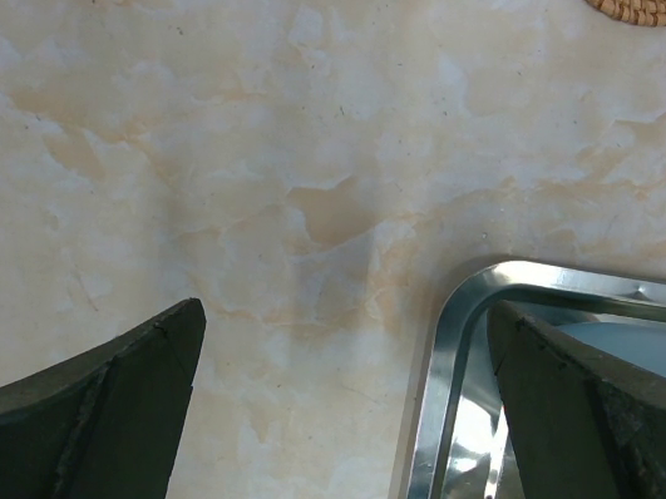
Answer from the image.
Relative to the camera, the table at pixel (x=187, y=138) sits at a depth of 21.0 cm.
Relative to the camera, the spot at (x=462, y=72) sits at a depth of 21.2 cm.
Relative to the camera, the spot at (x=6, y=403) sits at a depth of 7.5 cm.
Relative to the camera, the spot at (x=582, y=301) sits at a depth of 21.7 cm.
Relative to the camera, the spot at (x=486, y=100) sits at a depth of 21.4 cm.
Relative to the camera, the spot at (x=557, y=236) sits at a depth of 22.0 cm.
